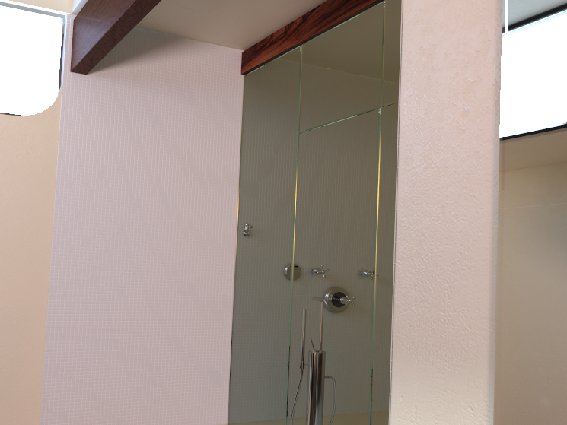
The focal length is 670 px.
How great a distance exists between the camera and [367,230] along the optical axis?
2.92 meters

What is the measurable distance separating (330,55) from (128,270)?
1.58m

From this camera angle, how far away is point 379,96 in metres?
2.95

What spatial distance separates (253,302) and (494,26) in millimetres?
2935

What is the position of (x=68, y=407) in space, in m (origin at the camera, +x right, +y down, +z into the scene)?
(-1.14, 1.03, 3.50)

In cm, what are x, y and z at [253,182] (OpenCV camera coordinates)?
(-18, -17, 391)

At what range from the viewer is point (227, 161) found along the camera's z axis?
4.05 metres

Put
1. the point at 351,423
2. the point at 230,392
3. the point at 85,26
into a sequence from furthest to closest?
the point at 230,392 → the point at 85,26 → the point at 351,423

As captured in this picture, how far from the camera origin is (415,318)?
1.06 metres

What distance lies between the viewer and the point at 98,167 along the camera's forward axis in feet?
12.0

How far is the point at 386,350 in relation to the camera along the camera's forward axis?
274 cm

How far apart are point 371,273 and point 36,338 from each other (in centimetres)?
179

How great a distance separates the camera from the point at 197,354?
387cm

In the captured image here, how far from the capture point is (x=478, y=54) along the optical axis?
3.30 ft

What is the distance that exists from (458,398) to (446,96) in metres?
0.46

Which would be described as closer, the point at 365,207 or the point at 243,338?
the point at 365,207

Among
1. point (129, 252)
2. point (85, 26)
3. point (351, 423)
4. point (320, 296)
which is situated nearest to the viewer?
point (351, 423)

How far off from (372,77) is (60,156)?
1.69m

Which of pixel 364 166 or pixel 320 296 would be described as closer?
pixel 364 166

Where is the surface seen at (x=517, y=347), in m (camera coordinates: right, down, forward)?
(0.30, 0.17, 0.87)

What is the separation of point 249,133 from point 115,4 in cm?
128

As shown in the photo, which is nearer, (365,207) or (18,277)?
(365,207)

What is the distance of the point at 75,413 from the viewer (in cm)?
352
